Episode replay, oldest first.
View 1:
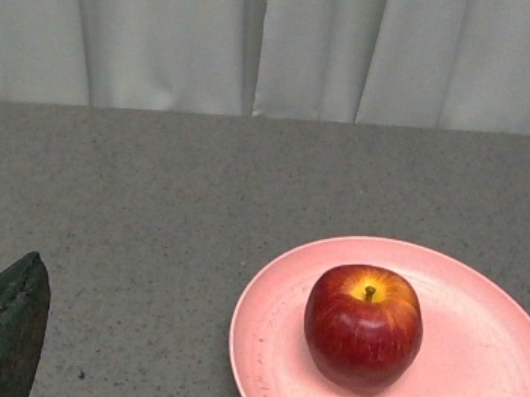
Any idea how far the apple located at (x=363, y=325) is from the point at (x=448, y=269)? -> 15.0 cm
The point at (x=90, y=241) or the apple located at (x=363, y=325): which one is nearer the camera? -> the apple located at (x=363, y=325)
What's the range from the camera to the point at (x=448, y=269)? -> 50.0 cm
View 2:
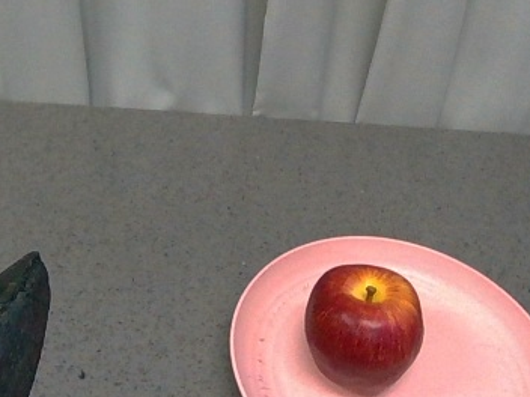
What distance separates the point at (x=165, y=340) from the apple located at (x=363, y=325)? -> 15.0 cm
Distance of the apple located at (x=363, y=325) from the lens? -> 38.0 cm
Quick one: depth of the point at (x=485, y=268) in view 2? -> 54.4 cm
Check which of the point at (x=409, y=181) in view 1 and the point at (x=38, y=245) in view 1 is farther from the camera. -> the point at (x=409, y=181) in view 1
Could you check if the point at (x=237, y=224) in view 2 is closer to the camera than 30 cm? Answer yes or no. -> no
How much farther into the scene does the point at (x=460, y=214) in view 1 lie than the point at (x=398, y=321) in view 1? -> 22.5 cm
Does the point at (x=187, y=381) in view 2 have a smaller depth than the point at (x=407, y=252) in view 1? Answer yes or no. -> yes
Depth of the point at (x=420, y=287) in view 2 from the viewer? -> 49.6 cm
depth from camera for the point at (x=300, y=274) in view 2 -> 48.6 cm
